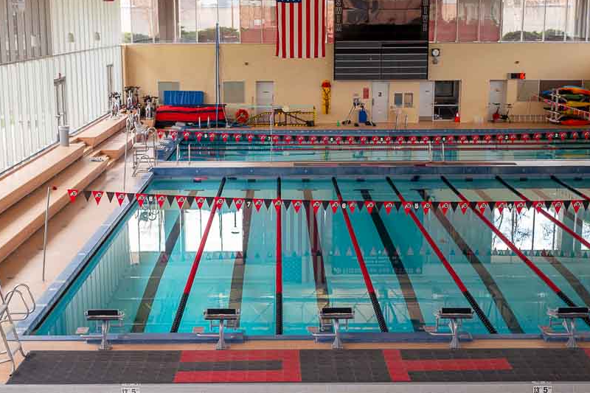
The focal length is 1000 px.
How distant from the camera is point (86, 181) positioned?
75.8 ft

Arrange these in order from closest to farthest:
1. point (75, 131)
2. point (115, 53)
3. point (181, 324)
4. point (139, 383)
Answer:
point (139, 383), point (181, 324), point (75, 131), point (115, 53)

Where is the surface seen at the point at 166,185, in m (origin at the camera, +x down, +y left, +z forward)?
(-0.25, 3.15, 24.49)

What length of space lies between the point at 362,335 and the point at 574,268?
18.0 ft

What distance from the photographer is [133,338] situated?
12.0 meters

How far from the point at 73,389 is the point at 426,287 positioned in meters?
6.30

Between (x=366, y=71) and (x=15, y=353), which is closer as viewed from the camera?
(x=15, y=353)

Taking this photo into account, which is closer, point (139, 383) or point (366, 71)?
point (139, 383)

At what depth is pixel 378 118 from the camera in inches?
1477

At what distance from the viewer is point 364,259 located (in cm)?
1679

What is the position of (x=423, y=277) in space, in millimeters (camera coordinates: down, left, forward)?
(1269, -1999, 15518)

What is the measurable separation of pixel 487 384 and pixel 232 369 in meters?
2.76

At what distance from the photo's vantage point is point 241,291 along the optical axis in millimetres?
14640

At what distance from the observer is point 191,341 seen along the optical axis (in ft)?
39.1

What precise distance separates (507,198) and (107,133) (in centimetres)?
1380

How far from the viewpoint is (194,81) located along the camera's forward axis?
3773 cm

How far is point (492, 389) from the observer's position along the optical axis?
10.3 metres

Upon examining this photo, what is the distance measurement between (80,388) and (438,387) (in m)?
3.75

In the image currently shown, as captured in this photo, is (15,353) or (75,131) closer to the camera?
(15,353)

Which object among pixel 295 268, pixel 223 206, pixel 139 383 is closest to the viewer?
pixel 139 383

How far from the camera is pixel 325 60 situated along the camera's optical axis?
122 feet

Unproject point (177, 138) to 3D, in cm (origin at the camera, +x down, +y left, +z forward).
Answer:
(-175, 359, 3063)

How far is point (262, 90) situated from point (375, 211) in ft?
57.1
